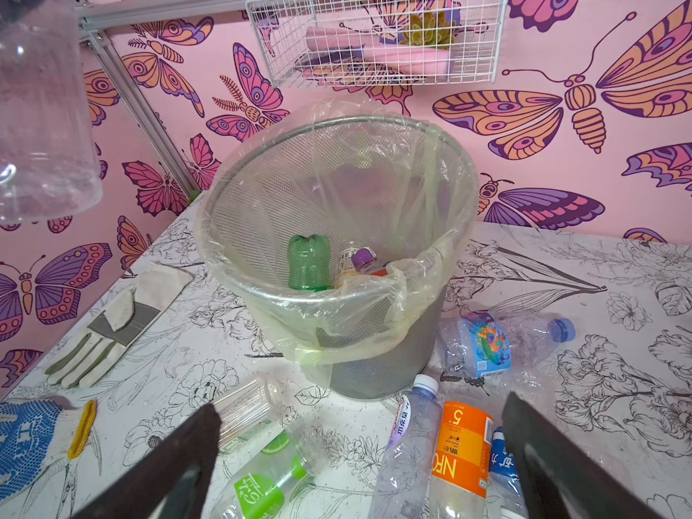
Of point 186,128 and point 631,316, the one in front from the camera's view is point 631,316.
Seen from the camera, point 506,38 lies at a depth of 394 mm.
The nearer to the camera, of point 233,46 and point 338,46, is point 338,46.
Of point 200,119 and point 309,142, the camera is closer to point 309,142.
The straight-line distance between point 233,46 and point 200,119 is 213 mm.
